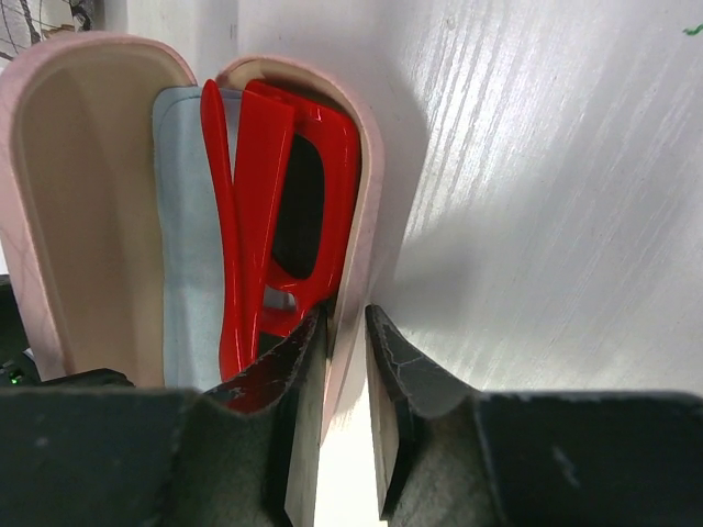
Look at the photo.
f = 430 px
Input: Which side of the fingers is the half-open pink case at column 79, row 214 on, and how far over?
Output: 2.6 inches left.
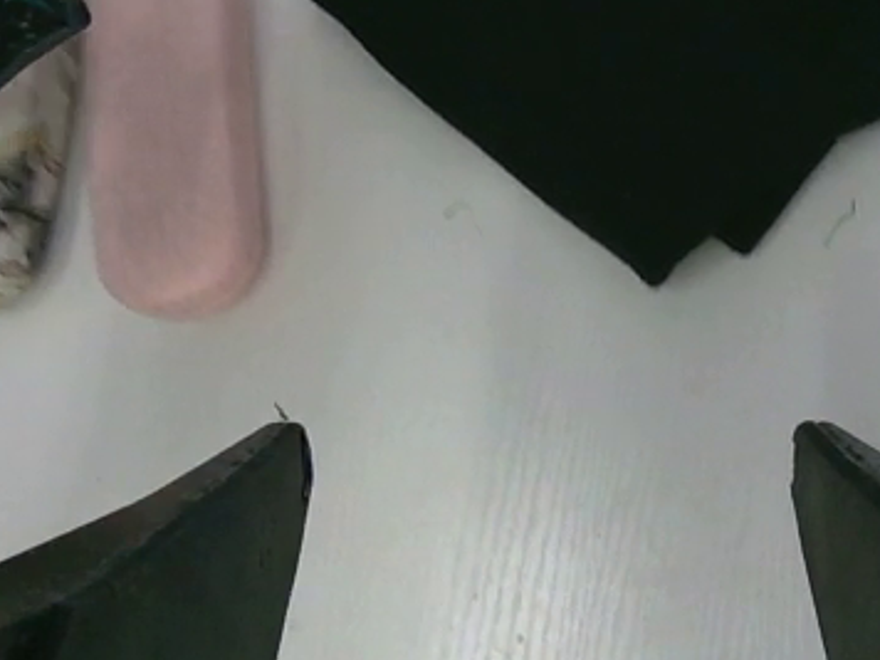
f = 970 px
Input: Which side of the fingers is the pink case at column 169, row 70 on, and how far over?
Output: 5.7 inches left.
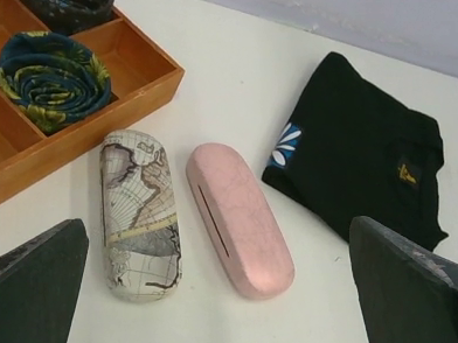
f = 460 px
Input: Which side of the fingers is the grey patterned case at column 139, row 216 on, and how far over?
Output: 2.5 inches left.
